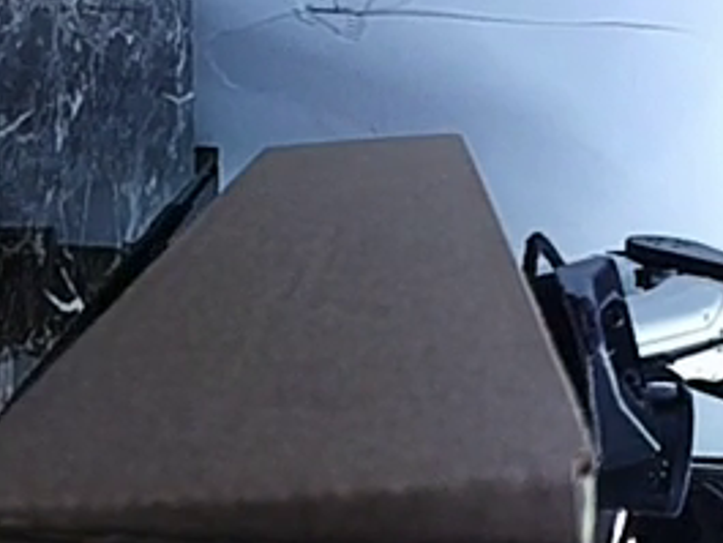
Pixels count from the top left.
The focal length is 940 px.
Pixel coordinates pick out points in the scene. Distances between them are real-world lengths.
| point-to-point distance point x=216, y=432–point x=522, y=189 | 0.751 m. |
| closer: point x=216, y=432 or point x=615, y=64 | Point x=216, y=432. |
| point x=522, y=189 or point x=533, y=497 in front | Point x=533, y=497. |
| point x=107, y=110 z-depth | 0.509 m. |
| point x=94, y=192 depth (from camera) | 0.496 m. |
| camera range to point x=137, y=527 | 0.060 m. |
